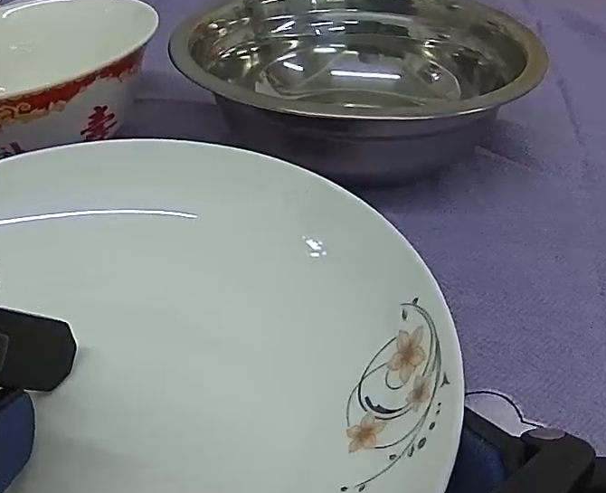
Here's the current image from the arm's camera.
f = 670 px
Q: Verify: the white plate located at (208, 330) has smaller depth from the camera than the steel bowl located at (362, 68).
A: Yes.
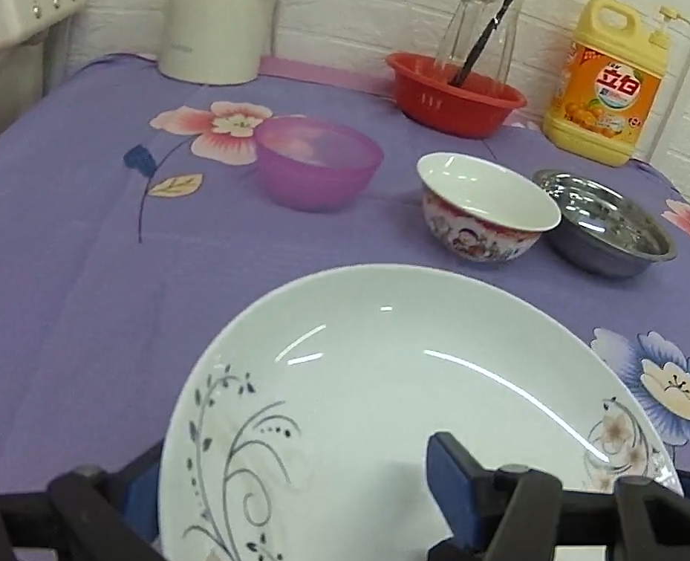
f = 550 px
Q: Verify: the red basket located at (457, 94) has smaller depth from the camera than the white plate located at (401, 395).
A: No.
